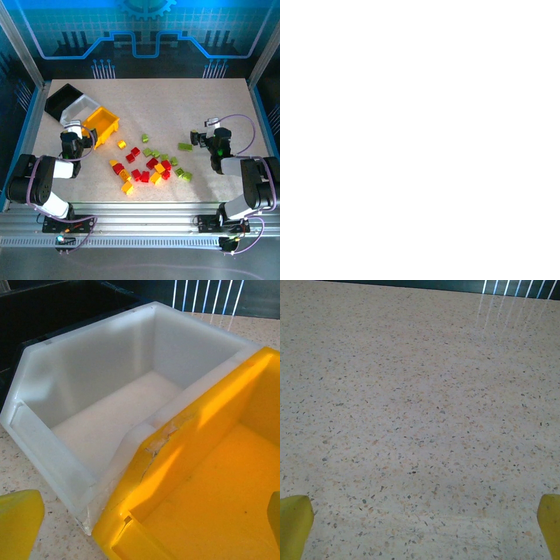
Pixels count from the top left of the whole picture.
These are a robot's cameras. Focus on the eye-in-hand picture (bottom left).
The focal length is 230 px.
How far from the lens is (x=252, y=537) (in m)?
0.15

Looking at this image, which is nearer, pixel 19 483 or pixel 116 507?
pixel 116 507

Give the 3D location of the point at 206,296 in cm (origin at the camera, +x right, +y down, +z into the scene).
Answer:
(11.6, -21.7, 39.0)

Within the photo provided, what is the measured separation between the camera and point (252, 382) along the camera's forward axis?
0.17 m

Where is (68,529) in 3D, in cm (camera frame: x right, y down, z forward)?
(-5.0, 7.7, 16.0)

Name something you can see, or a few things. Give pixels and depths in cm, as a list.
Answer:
- yellow bin (198, 414): 12.8 cm
- white bin (35, 435): 16.4 cm

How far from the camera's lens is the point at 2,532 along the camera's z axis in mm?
73

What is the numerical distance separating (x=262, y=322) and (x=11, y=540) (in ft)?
1.50

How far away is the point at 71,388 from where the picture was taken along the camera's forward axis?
0.21 meters

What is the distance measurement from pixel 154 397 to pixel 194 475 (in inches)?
4.04

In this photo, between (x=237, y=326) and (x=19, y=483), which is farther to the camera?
(x=237, y=326)

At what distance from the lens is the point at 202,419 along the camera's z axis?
0.437ft

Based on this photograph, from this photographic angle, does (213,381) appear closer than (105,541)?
No

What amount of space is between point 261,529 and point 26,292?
0.32m

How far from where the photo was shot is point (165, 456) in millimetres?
123

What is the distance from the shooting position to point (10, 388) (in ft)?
0.60

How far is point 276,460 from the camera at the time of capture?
195 millimetres

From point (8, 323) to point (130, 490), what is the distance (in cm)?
24.6
